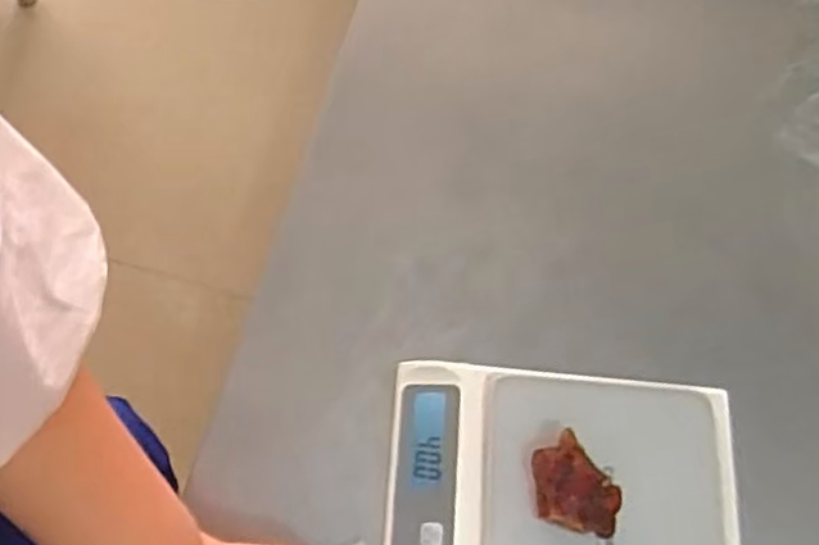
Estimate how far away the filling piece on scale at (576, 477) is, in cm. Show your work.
Opposite edges: (572, 429), (572, 532)
True size ≈ 5.3 cm
Apparent size = 532 - 429 = 103 px
Focal length ≈ 850 px
Distance = focal length * true size / apparent size = 850 * 5.3 / 103 = 43.7 cm
